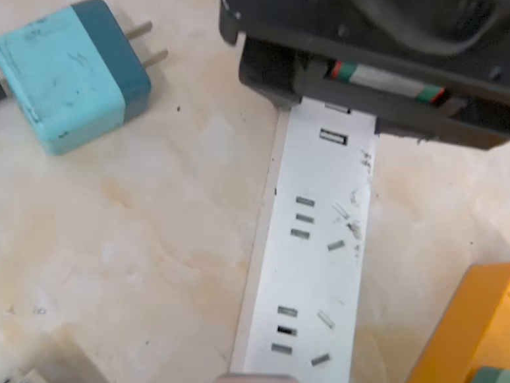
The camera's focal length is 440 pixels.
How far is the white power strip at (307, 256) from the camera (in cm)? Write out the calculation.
Actual span ≈ 4.3 cm
Opposite edges: (254, 249), (362, 264)
Span in the image = √((362 - 254)² + (264 - 249)²) = 109 px
Depth = focal length · actual span / span in the image = 440 · 4.3 / 109 = 17.4 cm
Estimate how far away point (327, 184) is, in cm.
18.0
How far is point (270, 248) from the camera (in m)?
0.168
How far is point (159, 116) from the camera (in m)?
0.194
